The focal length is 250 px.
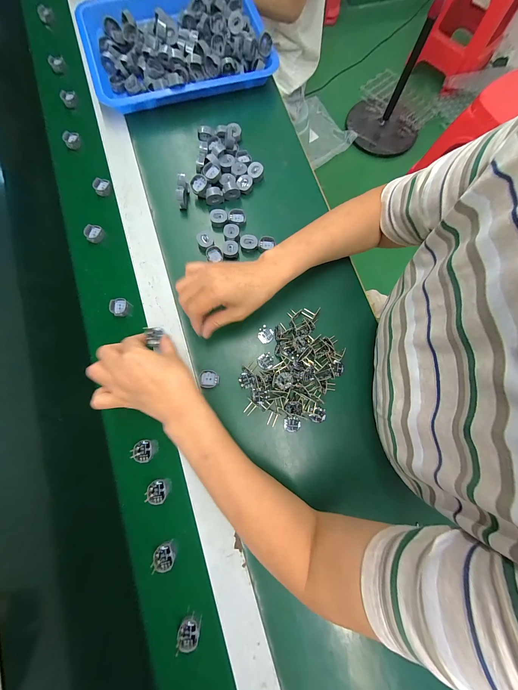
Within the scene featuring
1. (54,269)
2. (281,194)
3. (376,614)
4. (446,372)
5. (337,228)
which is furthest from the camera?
(54,269)

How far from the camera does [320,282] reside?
0.414 m

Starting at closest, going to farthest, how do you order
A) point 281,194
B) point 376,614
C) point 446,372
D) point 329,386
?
point 376,614 → point 446,372 → point 329,386 → point 281,194

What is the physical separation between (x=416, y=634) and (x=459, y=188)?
1.214ft

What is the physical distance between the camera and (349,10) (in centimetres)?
140.4

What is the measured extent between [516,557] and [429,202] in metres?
0.317

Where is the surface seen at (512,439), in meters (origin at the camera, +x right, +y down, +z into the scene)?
(0.188, 0.070, 0.184)

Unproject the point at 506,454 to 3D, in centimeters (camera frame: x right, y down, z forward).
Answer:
(18.3, 8.1, 18.5)

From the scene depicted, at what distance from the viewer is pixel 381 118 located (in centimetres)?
131.8

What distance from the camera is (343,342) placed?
38.6cm

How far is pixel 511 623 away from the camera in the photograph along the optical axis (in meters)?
0.142

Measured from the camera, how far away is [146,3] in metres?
0.470

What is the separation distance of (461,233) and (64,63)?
2.468ft

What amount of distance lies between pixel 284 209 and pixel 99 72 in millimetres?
399

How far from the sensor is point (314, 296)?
413 millimetres

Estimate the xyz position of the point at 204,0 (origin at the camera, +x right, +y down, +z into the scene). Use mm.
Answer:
(-99, -632, 457)

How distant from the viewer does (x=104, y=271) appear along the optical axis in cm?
42.4

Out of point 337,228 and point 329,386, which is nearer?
point 337,228

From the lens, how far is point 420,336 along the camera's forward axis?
27.5cm

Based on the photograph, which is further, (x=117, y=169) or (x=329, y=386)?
(x=117, y=169)

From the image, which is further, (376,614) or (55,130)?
(55,130)

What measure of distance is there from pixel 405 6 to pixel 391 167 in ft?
3.942

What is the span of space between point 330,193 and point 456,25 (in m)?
1.142
